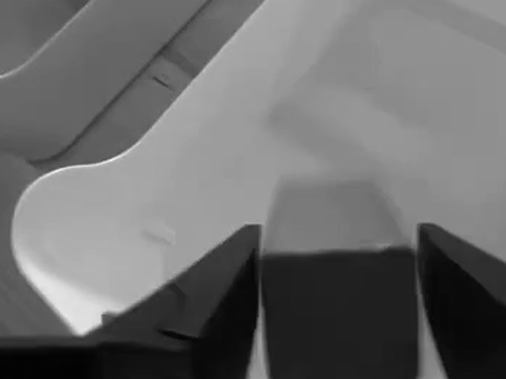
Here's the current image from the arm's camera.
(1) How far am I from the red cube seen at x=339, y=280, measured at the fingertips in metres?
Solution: Around 0.026 m, I'd say.
